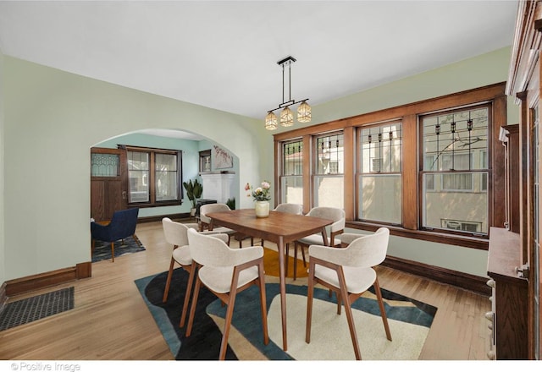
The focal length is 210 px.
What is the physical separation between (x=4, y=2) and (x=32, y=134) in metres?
1.40

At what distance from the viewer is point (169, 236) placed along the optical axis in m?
2.05

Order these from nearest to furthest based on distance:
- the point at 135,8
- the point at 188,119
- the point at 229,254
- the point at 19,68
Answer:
the point at 229,254
the point at 135,8
the point at 19,68
the point at 188,119

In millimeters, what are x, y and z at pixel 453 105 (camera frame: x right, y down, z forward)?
(2256, -1000, 2641)

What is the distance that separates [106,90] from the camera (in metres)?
3.05

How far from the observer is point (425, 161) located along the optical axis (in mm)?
3002

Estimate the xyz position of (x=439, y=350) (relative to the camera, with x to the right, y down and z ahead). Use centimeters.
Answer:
(128, 125, 163)

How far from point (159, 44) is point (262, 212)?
2.13 meters

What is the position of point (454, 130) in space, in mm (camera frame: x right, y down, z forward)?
(2396, -725, 2791)

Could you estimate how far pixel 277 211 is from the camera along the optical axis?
330 cm

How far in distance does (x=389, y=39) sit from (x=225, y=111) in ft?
10.3

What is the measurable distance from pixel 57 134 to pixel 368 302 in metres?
4.20

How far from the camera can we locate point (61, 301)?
7.59 ft

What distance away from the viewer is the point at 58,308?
219 centimetres

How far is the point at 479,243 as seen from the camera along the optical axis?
2473 millimetres

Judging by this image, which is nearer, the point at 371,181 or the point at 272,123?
the point at 272,123

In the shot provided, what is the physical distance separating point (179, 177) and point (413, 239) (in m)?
6.82

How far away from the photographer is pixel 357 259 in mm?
1467

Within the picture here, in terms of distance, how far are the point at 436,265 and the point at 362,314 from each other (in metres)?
1.44

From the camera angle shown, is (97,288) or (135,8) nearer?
(135,8)

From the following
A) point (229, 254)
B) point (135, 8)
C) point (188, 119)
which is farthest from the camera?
point (188, 119)

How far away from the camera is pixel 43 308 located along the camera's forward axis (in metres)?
2.20

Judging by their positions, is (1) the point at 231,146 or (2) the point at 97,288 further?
(1) the point at 231,146
